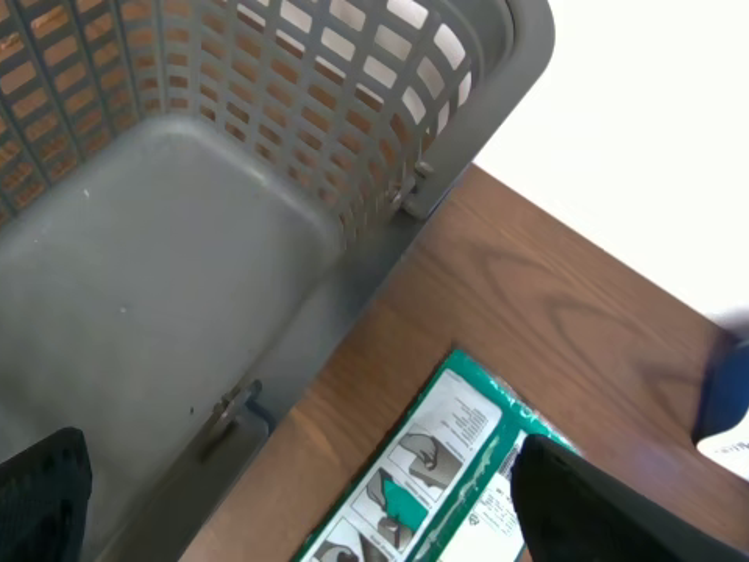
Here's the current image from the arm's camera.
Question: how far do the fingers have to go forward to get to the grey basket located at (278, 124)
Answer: about 369 millimetres

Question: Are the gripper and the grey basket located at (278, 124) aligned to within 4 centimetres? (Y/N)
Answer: Y

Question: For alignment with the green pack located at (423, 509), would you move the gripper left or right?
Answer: right

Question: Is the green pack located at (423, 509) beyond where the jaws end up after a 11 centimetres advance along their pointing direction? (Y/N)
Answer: Y

